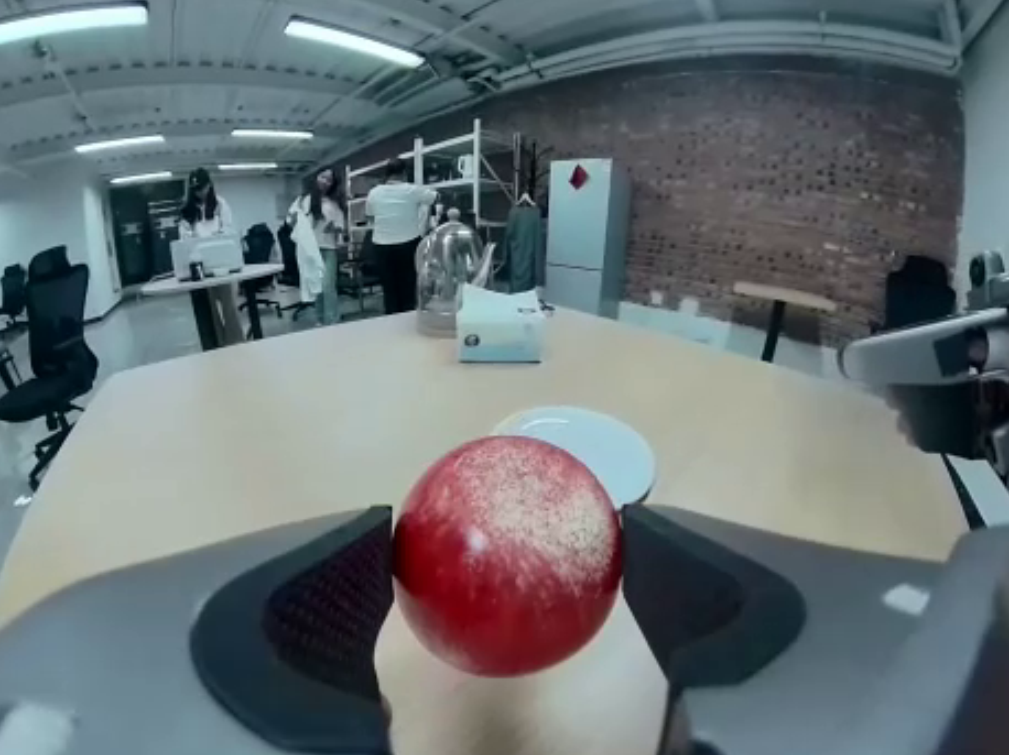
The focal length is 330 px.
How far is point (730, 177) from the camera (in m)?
2.114
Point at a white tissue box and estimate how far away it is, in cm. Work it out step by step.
Location: (501, 326)
Endpoints: (457, 323), (545, 323)
Size in the image = 545 − 457 = 88 px
Actual size ≈ 13.0 cm
Distance from the camera = focal length × actual size ÷ size in the image = 330 × 13.0 ÷ 88 = 48.8 cm
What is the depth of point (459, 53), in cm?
274.4
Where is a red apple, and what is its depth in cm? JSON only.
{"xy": [510, 555], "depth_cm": 7.2}
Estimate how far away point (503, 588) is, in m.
0.069
